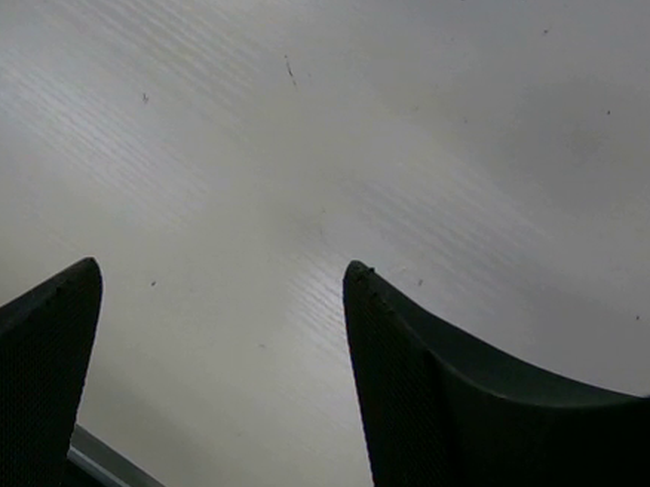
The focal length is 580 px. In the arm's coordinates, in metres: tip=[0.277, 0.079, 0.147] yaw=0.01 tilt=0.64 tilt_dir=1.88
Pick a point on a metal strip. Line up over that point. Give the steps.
Metal strip: at (89, 453)
Spot straight below the gripper: (293, 165)
Offset right in the image ≈ -0.120 m
Offset up in the image ≈ -0.185 m
Image right, in the arm's axes = (cos(yaw), sin(yaw)) = (cos(0.01), sin(0.01)) = (1.000, 0.010)
Image up, in the arm's axes = (-sin(yaw), cos(yaw)) = (-0.010, 1.000)
Move = offset right × image right + offset up × image up = -0.120 × (1.000, 0.010) + (-0.185) × (-0.010, 1.000) = (-0.118, -0.186) m
Goal = tip + move = (0.277, 0.079) + (-0.118, -0.186) = (0.159, -0.107) m
Distance to move = √((-0.118)² + (-0.186)²) = 0.220 m
Already lined up (within 0.02 m)? 0.220 ≥ 0.02, so no
